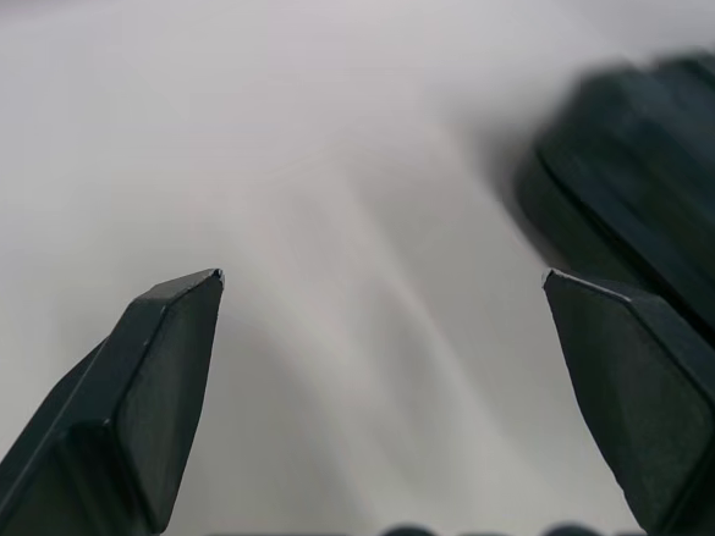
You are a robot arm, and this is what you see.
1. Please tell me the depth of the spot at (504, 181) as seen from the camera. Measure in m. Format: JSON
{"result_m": 0.213}
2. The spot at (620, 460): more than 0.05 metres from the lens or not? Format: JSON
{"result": true}
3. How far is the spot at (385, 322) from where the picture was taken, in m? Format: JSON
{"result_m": 0.172}
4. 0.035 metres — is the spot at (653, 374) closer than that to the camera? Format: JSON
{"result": false}
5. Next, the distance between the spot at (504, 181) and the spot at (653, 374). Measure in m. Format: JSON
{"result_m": 0.155}
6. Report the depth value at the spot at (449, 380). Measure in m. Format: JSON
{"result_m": 0.163}
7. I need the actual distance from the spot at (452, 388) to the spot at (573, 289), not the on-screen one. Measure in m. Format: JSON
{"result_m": 0.078}
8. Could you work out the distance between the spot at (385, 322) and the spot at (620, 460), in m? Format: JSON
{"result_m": 0.101}
